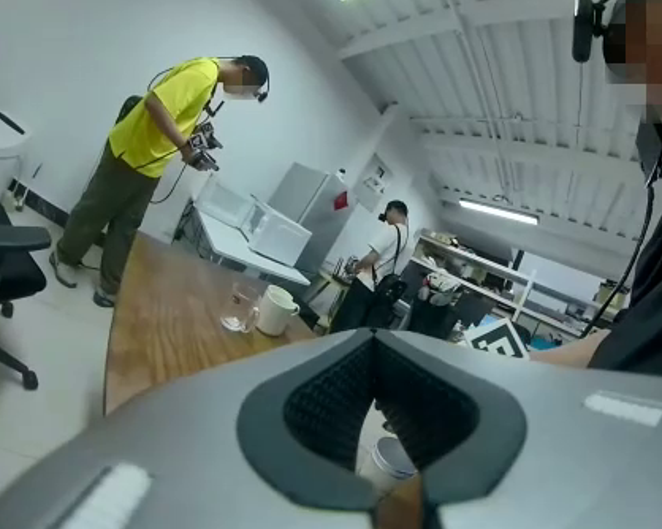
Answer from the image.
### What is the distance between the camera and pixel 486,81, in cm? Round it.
136 cm.

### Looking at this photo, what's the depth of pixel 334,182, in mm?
Depth: 1866 mm.

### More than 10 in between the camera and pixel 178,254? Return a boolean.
true

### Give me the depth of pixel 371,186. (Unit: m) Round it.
Looks like 2.63 m.

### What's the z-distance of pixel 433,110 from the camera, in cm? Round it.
216 cm or so.

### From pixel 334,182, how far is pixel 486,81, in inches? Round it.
Around 65 in, point to point.

